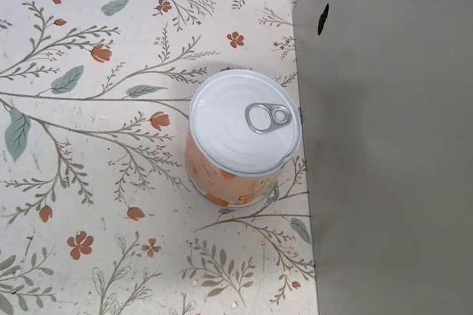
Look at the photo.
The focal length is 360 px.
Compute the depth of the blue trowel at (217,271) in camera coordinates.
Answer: no blue trowel visible
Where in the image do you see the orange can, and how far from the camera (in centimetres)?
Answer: (236,144), 22.9 cm
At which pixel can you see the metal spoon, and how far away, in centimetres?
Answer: not in view
